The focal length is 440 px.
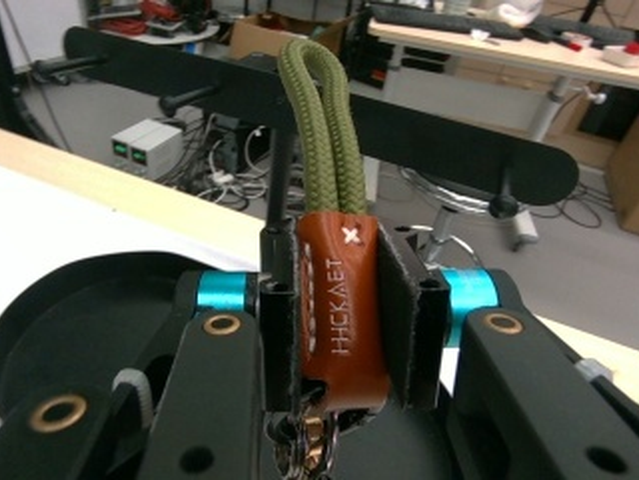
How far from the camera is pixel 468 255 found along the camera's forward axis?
1433 millimetres

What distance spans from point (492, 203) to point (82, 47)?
0.206 m

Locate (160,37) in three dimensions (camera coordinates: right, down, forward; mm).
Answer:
(-963, -1230, 2557)

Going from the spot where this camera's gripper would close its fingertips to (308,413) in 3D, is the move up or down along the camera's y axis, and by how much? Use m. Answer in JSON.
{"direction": "down", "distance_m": 0.028}

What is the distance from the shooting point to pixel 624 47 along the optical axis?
1212 millimetres

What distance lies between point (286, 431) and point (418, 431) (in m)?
0.221

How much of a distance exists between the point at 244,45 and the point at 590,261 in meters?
2.017

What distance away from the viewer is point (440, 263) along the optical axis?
4.547 ft

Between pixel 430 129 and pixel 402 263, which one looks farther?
pixel 430 129

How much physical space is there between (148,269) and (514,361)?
0.312m

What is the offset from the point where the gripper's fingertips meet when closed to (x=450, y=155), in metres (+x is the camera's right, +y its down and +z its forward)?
(0.052, -0.041, 0.068)

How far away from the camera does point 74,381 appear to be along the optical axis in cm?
26.5

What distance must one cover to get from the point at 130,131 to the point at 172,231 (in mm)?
1335

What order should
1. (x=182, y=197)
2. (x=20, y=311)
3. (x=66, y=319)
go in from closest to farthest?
1. (x=20, y=311)
2. (x=66, y=319)
3. (x=182, y=197)

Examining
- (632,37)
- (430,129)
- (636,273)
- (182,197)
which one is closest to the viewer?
(430,129)

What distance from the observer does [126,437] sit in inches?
2.28

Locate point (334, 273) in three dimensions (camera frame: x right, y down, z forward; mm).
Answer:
(3, 7, 88)

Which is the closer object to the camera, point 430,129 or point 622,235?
point 430,129

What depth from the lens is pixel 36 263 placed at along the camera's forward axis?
33.7 centimetres

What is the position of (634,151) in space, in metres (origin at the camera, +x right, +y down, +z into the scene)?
(1.293, -0.367, 1.873)

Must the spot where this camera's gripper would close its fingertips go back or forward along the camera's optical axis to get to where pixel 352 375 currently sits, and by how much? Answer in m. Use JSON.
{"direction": "back", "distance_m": 0.028}

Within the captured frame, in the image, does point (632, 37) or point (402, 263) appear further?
point (632, 37)

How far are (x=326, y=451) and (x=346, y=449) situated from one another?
0.191 meters

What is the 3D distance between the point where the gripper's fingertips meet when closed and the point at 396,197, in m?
1.691

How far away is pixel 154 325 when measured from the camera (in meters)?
0.308

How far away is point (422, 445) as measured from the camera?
27.2 cm

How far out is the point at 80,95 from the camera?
6.954 ft
